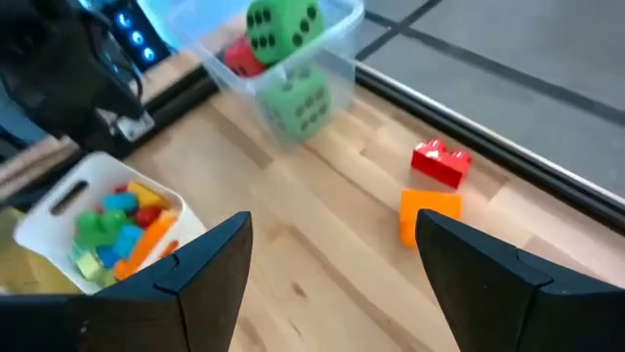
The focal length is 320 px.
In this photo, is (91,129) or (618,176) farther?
(618,176)

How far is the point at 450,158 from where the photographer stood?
14.77 inches

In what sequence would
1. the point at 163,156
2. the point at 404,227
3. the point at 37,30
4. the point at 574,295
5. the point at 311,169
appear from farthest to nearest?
the point at 163,156, the point at 311,169, the point at 404,227, the point at 37,30, the point at 574,295

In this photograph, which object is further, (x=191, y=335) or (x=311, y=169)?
(x=311, y=169)

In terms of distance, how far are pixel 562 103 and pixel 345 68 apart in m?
1.609

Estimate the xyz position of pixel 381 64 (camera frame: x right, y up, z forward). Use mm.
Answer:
(424, 662, 1916)

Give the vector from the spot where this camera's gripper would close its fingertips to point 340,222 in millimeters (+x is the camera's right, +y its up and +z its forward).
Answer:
(25, -41, 282)

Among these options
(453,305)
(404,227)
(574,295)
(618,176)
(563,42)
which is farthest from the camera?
(563,42)

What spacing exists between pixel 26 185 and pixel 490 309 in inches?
26.62

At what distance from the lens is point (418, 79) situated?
1.785 m

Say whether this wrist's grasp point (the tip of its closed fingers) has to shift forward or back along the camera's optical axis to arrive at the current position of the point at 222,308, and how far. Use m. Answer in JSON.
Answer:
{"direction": "back", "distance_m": 0.031}

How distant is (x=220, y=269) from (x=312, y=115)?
0.385 m

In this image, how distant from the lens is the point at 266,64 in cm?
45.7

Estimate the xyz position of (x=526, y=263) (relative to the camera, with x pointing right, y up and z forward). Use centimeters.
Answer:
(4.6, -1.9, 6.7)

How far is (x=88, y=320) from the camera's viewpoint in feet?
0.123

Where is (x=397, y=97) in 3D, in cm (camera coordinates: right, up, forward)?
(12.8, 11.3, 46.9)

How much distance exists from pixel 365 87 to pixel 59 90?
1.293ft

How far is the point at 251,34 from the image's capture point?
430 mm

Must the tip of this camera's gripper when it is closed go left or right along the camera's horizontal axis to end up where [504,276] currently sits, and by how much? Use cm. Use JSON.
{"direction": "right", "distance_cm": 2.9}

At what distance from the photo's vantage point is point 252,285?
370 mm

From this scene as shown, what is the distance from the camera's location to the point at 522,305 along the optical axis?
0.061 metres

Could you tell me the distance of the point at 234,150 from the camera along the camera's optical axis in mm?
490

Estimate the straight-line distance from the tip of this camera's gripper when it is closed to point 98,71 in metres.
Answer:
0.235

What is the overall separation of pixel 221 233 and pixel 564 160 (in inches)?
66.52

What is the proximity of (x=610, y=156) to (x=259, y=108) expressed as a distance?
1.625 meters

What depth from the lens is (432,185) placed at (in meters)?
0.393

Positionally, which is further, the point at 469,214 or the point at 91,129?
the point at 91,129
